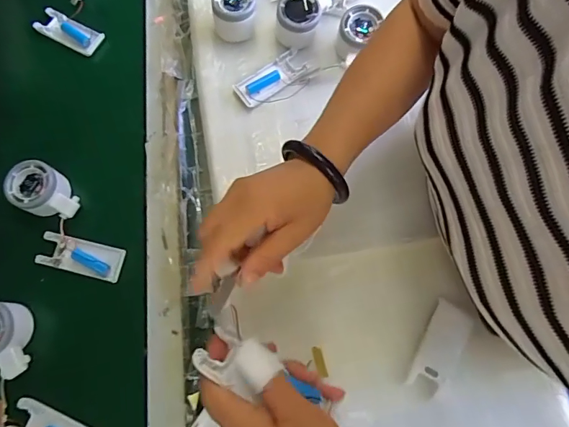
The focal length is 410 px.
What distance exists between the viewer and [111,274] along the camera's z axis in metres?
0.483

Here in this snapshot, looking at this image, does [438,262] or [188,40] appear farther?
[188,40]

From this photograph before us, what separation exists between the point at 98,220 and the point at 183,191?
269mm

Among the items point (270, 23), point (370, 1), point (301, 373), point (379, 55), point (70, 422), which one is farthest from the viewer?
point (370, 1)

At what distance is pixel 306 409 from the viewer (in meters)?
0.273

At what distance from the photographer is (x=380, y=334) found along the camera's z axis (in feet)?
1.579

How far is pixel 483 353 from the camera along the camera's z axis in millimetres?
455

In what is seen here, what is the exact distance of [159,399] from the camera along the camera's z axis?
18.02 inches

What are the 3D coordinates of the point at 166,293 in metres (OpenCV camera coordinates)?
(-0.142, 0.094, 0.488)

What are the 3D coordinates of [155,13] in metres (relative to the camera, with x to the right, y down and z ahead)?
(-0.192, -0.296, 0.582)

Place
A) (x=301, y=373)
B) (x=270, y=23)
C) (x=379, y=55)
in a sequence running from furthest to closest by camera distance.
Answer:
(x=270, y=23) → (x=379, y=55) → (x=301, y=373)

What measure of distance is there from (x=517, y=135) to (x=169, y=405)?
0.422 m

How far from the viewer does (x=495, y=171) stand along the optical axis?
10.86 inches

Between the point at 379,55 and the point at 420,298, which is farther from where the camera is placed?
the point at 420,298

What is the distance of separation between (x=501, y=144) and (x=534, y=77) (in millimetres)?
43

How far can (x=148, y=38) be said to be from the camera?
57.5 centimetres

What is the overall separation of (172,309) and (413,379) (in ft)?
0.899

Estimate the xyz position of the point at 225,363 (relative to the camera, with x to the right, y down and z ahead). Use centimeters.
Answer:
(-4.3, 10.5, 29.5)

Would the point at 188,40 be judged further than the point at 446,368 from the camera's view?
Yes

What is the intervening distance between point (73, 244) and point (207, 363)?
0.290m

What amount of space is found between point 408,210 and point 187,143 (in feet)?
0.952

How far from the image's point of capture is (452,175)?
12.47 inches

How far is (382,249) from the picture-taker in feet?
1.659
